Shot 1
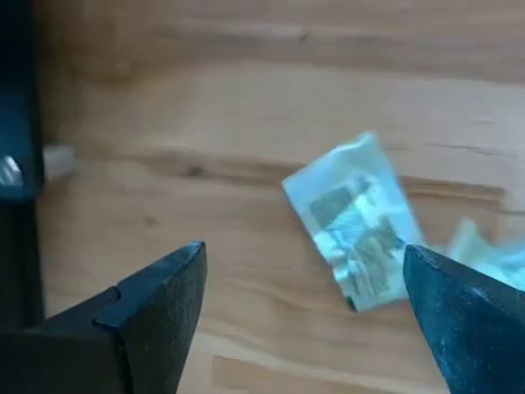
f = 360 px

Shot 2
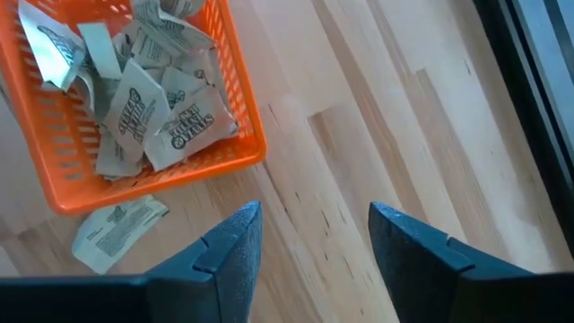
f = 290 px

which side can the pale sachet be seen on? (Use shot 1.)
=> right
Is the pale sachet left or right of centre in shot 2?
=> left
